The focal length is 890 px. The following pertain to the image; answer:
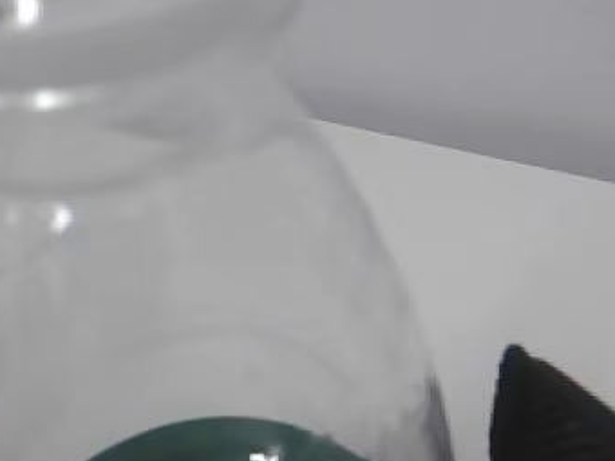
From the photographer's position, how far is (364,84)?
1.265 feet

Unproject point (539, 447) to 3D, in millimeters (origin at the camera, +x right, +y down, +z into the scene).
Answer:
(27, 25, 106)

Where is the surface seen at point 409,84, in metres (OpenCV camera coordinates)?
(0.042, -0.061, 0.375)

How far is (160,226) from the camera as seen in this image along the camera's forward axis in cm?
33.0

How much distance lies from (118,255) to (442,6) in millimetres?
157

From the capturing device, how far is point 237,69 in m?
0.40

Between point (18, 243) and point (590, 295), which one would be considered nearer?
point (590, 295)

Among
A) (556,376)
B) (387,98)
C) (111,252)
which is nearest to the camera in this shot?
(556,376)

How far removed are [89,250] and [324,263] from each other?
0.09m

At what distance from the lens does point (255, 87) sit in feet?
1.31

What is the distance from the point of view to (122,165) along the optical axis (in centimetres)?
36.1

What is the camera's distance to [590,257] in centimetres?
28.5

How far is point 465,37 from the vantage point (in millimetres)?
351

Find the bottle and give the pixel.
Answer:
(165, 367)

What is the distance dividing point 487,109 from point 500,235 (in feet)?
0.28

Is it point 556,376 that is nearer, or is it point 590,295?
point 556,376

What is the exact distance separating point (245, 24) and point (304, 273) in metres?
0.15

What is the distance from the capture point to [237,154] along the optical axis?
1.201 ft
